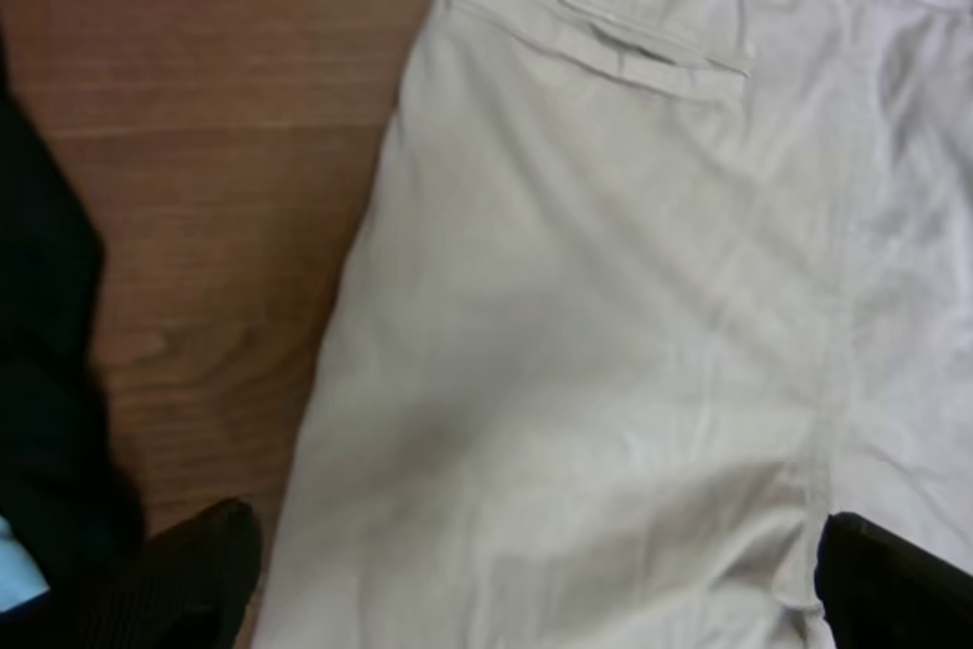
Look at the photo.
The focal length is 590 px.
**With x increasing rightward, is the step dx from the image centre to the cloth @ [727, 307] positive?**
yes

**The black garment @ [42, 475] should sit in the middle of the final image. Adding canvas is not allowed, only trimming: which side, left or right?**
right

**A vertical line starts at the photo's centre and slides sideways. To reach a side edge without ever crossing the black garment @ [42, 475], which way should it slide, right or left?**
right

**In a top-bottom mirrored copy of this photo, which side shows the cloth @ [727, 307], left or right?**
right

